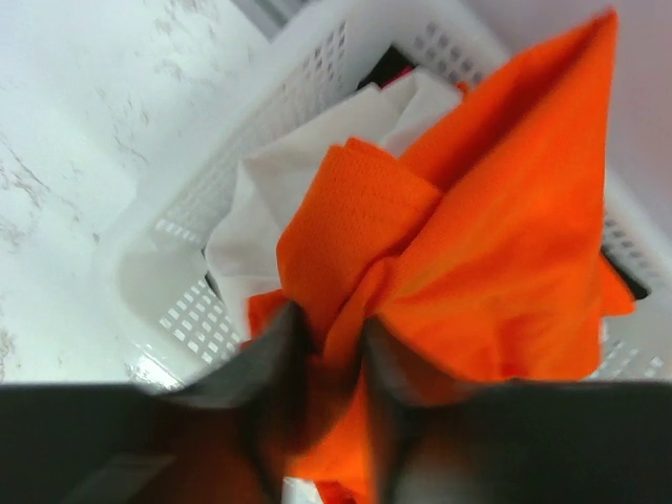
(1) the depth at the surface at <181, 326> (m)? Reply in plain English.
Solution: Around 0.241 m.
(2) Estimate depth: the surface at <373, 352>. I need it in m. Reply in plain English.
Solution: 0.098 m.
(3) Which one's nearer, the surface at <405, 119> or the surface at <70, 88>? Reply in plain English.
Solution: the surface at <405, 119>
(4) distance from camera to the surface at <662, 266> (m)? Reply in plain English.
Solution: Around 0.272 m.
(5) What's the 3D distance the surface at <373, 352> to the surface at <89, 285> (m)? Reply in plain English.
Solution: Straight line: 0.287 m.
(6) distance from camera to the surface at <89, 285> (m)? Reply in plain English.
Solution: Approximately 0.308 m.
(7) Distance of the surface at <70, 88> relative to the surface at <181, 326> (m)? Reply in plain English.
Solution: Best guess: 0.201 m.
